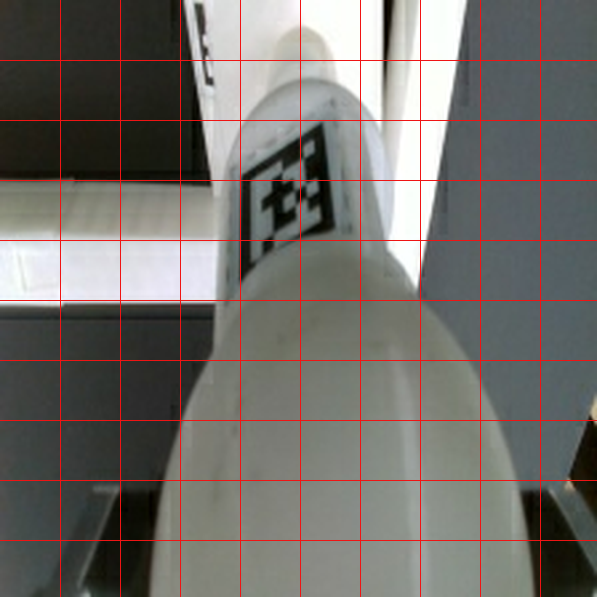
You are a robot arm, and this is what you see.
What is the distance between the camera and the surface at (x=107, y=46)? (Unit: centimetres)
18.9 centimetres
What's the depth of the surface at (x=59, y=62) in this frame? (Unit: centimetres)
18.9 centimetres
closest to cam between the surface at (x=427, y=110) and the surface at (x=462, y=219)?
the surface at (x=427, y=110)
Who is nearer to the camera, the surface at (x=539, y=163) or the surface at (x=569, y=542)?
the surface at (x=569, y=542)
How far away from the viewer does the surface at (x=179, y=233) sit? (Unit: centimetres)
19.2 centimetres
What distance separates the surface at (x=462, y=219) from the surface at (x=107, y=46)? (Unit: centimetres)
19.0 centimetres
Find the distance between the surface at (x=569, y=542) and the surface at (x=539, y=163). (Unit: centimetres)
18.7 centimetres
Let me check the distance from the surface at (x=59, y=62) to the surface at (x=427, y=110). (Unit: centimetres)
16.4 centimetres
